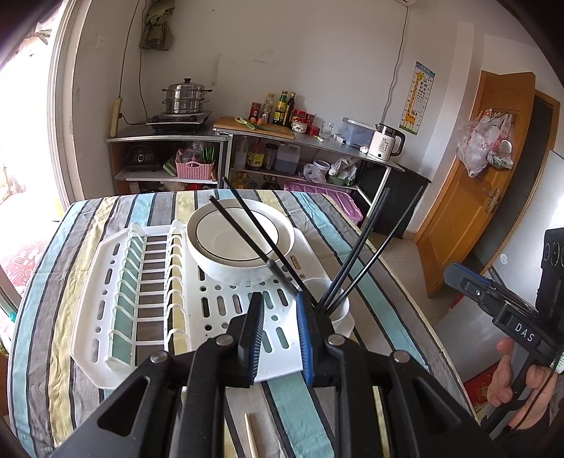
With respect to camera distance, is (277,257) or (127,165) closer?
(277,257)

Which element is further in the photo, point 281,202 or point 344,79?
point 344,79

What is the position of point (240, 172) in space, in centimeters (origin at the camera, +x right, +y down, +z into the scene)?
(-27.4, -49.7, 148.5)

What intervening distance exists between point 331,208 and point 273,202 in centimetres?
16.1

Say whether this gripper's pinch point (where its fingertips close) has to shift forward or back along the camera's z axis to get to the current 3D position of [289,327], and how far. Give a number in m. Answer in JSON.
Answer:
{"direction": "forward", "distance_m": 0.137}

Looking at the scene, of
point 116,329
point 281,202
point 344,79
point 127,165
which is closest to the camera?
point 116,329

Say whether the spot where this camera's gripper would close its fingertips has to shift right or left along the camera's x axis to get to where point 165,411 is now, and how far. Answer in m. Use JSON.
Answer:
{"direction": "left", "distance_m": 0.036}

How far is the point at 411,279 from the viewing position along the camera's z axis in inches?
58.64

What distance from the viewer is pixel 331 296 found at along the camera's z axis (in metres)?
0.255

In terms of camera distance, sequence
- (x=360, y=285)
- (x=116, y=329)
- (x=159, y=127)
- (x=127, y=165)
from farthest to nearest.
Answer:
(x=127, y=165), (x=159, y=127), (x=360, y=285), (x=116, y=329)

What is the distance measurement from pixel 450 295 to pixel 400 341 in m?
1.761

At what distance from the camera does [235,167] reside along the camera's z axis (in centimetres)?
141.2

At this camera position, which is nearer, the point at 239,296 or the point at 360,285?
the point at 239,296

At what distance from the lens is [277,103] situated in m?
1.272

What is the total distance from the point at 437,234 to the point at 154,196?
2.032 m

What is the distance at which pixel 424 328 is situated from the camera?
0.313 metres

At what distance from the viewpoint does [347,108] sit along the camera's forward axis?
1333 mm

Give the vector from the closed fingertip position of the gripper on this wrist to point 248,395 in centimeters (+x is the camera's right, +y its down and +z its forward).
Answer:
(-3.4, 13.8, 6.9)

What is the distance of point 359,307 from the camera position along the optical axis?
0.333 metres

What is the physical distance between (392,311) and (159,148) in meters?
1.387

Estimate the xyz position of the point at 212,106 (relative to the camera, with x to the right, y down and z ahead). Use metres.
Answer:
(-0.462, -0.941, 1.237)

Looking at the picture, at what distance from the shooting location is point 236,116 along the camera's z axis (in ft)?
4.302

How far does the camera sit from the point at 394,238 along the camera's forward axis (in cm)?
191.8

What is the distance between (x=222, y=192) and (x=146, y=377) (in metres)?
0.494

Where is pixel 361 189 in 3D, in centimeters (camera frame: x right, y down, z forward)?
(65.6, -41.8, 159.4)

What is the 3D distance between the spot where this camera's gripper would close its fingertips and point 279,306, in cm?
17.8

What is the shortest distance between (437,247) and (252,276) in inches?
72.99
